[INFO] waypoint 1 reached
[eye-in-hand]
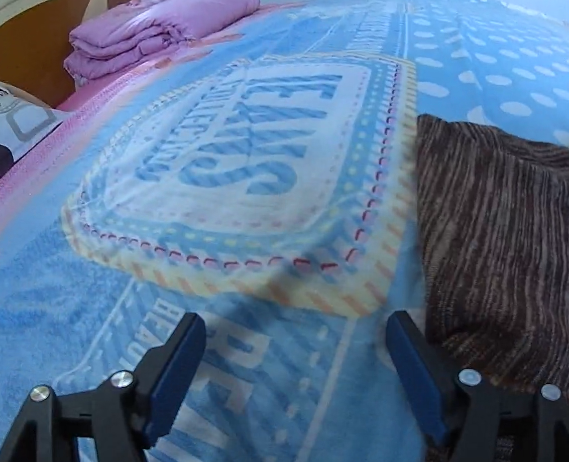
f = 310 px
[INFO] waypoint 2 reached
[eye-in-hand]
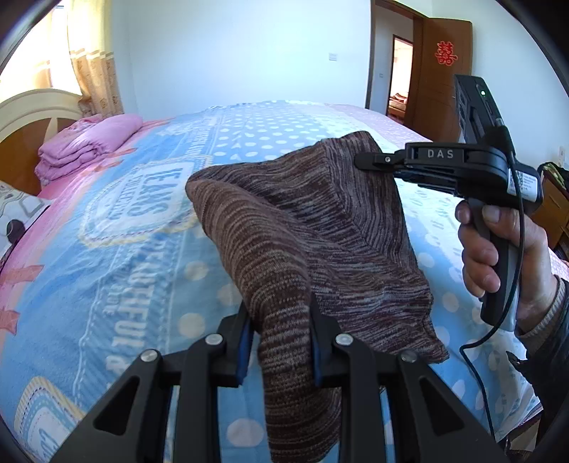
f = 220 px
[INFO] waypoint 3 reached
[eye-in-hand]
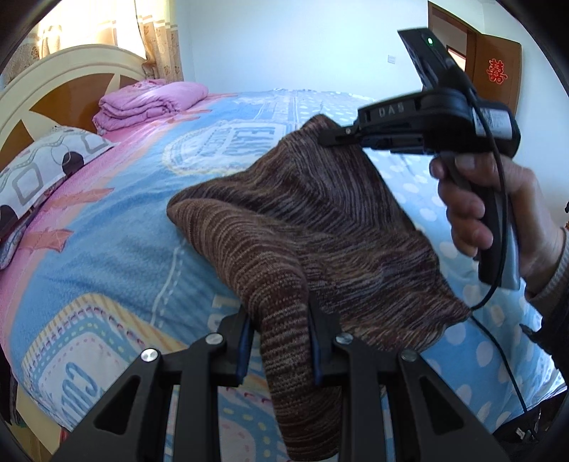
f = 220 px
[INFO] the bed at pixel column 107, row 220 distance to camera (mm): 243
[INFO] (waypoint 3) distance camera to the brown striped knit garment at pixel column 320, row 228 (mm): 188
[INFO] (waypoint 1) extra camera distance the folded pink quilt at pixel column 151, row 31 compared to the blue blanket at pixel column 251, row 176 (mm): 404
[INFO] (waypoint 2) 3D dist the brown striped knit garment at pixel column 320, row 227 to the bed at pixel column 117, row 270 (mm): 275
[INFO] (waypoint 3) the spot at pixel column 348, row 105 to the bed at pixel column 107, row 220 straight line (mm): 1010
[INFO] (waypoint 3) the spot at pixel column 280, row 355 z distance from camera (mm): 86
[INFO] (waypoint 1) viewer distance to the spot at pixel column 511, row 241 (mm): 117
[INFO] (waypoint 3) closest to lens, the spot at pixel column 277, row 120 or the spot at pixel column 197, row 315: spot at pixel column 197, row 315
